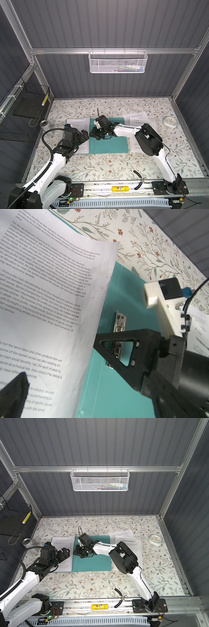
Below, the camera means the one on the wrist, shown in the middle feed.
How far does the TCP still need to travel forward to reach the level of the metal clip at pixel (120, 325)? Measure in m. 0.144 m along the approach axis.
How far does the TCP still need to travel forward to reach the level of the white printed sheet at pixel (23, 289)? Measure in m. 0.112 m along the approach axis.
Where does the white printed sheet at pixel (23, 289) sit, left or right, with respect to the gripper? Going by the photo, left.
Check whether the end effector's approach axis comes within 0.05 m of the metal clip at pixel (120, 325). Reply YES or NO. NO
